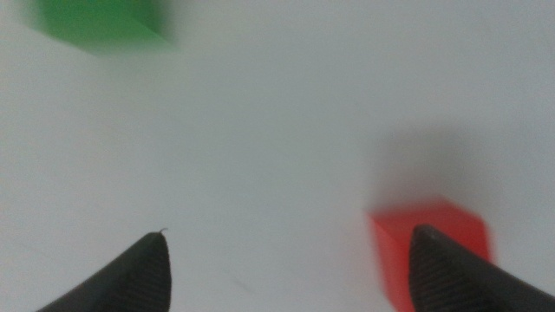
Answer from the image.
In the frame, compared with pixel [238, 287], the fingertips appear higher.
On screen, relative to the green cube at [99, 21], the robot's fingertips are lower.
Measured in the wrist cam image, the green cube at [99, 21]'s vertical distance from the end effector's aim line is 6.0 centimetres up.
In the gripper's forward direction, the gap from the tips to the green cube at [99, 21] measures 12.4 centimetres.
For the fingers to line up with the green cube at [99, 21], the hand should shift 9.9 centimetres to the left.
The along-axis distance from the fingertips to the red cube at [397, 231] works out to 8.8 centimetres.
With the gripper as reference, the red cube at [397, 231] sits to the right.
